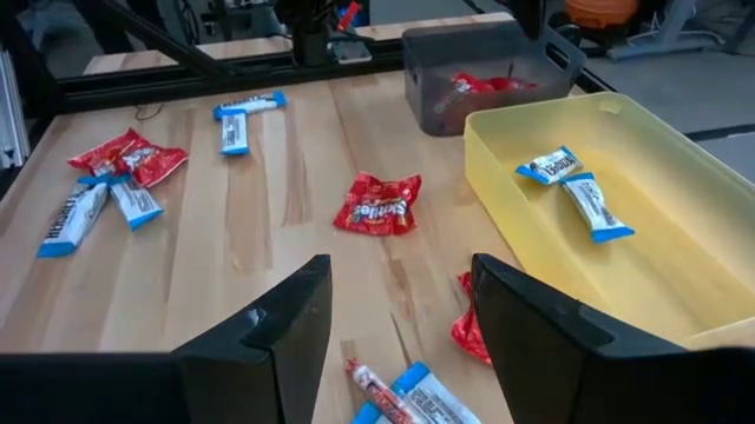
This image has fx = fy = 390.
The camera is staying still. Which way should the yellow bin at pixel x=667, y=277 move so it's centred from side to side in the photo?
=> left
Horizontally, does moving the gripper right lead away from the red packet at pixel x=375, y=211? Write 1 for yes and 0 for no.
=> 1
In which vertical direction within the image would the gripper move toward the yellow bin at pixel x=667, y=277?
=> down
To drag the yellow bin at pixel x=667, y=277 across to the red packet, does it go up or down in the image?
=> up
